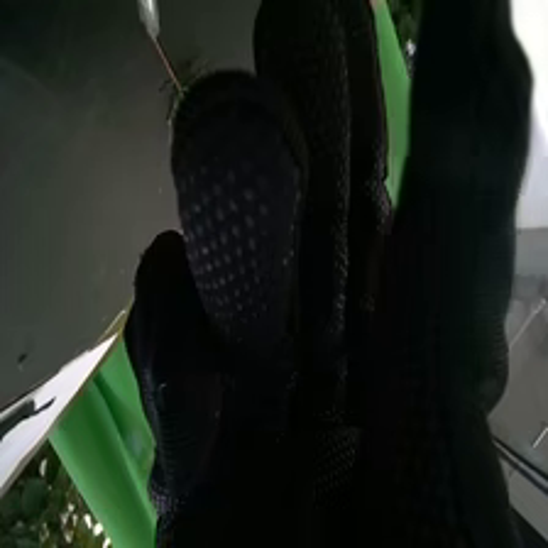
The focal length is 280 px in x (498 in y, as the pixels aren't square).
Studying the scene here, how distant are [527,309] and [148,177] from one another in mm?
3656

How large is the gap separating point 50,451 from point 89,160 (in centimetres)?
322.1

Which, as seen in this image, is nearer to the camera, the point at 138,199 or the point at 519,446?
the point at 138,199

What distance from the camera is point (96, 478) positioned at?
1259 mm

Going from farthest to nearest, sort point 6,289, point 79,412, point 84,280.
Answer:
point 79,412 > point 84,280 > point 6,289

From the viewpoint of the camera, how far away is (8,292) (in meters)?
0.121

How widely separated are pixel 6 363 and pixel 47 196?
85mm

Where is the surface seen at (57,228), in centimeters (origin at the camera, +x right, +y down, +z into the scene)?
(-10.0, -1.1, 12.5)

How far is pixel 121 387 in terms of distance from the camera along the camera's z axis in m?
1.236

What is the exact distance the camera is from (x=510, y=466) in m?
2.317

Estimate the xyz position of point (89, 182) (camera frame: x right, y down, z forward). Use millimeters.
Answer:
(-85, -23, 125)

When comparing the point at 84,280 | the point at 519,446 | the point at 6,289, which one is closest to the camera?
the point at 6,289

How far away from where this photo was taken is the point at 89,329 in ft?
0.776

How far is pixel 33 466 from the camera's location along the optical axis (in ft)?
7.857

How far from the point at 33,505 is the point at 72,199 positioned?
321.6 centimetres

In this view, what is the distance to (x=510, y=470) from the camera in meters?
2.328

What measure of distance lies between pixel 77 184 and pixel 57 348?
123 millimetres

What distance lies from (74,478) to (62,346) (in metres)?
1.378

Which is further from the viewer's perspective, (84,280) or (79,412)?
(79,412)

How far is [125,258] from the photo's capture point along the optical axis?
21.3cm

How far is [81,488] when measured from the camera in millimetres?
1250

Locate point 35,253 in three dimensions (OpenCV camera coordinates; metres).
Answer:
(-0.107, -0.005, 0.121)

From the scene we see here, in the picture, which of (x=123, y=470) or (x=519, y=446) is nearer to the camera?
(x=123, y=470)
